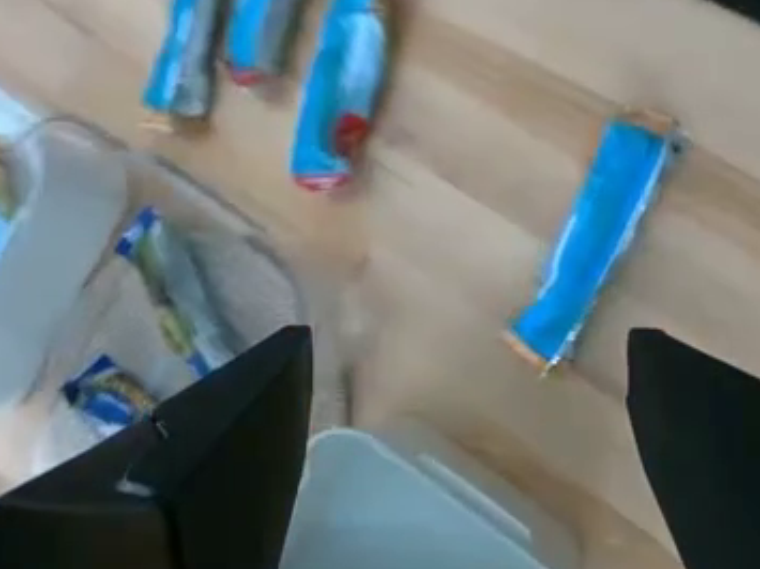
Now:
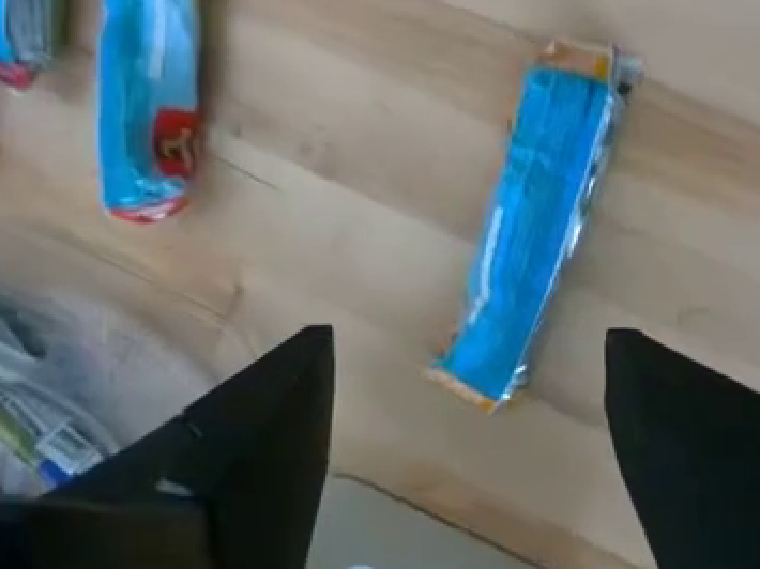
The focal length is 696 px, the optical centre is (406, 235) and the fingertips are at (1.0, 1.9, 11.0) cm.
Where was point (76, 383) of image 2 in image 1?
[222, 306]
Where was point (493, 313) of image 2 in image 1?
[557, 291]
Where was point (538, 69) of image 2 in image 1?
[616, 122]
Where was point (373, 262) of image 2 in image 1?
[470, 247]
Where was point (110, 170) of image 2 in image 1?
[300, 148]
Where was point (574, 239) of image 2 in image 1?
[625, 245]
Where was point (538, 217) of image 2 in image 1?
[601, 225]
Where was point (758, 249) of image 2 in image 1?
out of view
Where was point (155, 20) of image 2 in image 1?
[355, 53]
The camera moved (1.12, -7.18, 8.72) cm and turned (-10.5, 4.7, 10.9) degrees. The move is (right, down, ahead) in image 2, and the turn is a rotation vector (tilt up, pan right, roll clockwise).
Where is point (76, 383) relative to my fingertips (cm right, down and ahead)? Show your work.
In image 1: (222, 306)
Lens distortion: small
Without the rotation = (222, 306) rotated by (10.5, -4.7, -10.9) degrees = (166, 219)
Shift in y = 219 - 383 = -164 px
Pixels from centre = 219 - 235 = -16 px
Depth = (focal length · move down - pixels from centre · move ahead) / shift = (696 · (-7.18) - (-16) · 8.72) / (-164) = (-4997.28 - (-139.52)) / (-164) = -4857.76 / (-164) = 29.6 cm
Right of the camera ≈ -14.2 cm
Down from the camera ≈ 6.4 cm
Offset = (right, down, depth) - fingertips = (-14.2, 6.4, 29.6) - (1.0, 1.9, 11.0) = (-15.2, 4.5, 18.6) cm
Would closing now pinch that exact spot? no
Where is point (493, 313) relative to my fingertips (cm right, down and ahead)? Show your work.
In image 1: (557, 291)
Lens distortion: small
Without the rotation = (557, 291) rotated by (10.5, -4.7, -10.9) degrees = (495, 140)
Shift in y = 140 - 313 = -173 px
Pixels from centre = 140 - 235 = -95 px
Depth = (focal length · move down - pixels from centre · move ahead) / shift = (696 · (-7.18) - (-95) · 8.72) / (-173) = (-4997.28 - (-828.4)) / (-173) = -4168.88 / (-173) = 24.1 cm
Right of the camera = (x - centre x) · depth / focal length = (493 - 406) · 24.1 / 696 = 3.0 cm
Down from the camera = (y - centre y) · depth / focal length = (313 - 235) · 24.1 / 696 = 2.7 cm
Offset = (right, down, depth) - fingertips = (3.0, 2.7, 24.1) - (1.0, 1.9, 11.0) = (2.0, 0.8, 13.1) cm
Would closing now pinch that exact spot? no
